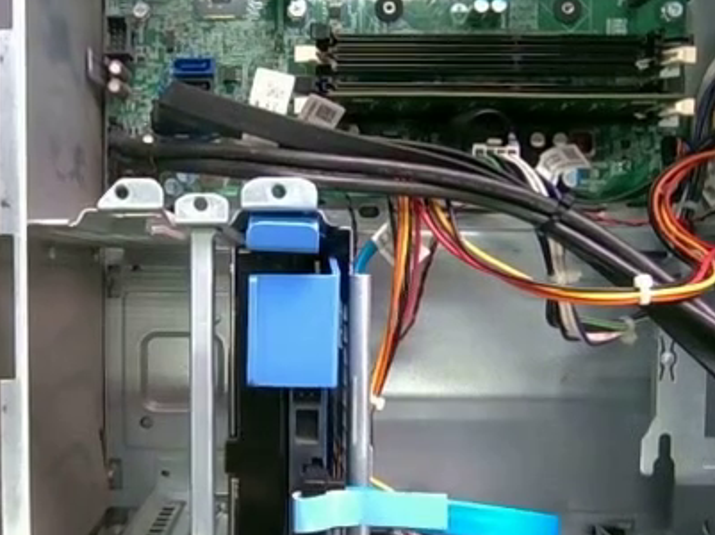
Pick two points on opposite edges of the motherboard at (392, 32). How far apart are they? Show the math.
Real span ~ 24.3 cm
Opposite edges: (107, 32), (687, 32)
Span in the image = 687 - 107 = 580 px
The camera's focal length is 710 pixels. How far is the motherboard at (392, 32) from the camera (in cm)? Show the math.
Distance from the camera = focal length * real span / span in the image = 710 * 24.3 / 580 = 29.7 cm
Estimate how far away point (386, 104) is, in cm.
27.7
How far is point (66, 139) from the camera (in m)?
0.255
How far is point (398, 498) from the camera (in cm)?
15.6
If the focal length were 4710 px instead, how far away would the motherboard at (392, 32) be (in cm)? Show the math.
Distance from the camera = focal length * real span / span in the image = 4710 * 24.3 / 580 = 197.3 cm
